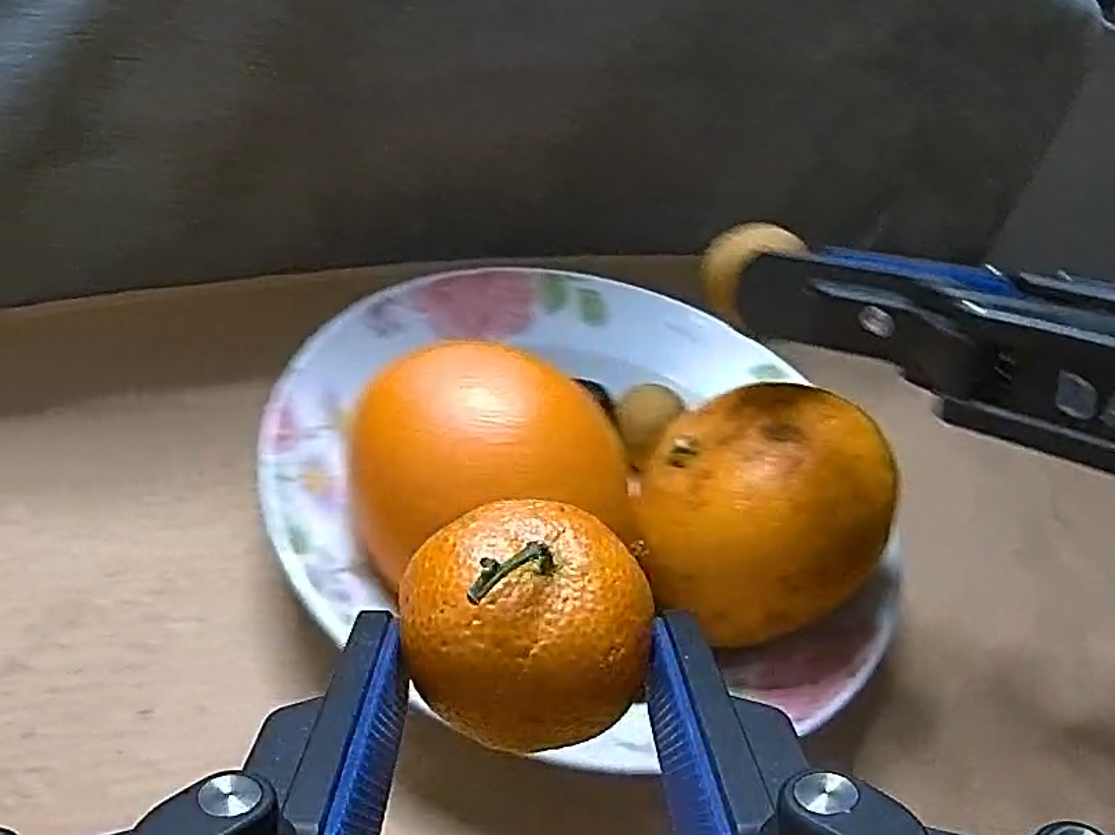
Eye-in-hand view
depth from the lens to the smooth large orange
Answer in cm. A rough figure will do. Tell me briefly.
Looks like 18 cm.

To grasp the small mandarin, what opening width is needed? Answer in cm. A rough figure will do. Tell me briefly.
About 3 cm.

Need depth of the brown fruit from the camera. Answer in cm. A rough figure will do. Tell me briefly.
Approximately 19 cm.

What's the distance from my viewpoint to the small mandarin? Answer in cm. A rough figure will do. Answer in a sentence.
It's about 11 cm away.

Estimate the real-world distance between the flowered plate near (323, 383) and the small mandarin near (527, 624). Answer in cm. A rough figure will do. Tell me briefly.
Roughly 14 cm in a straight line.

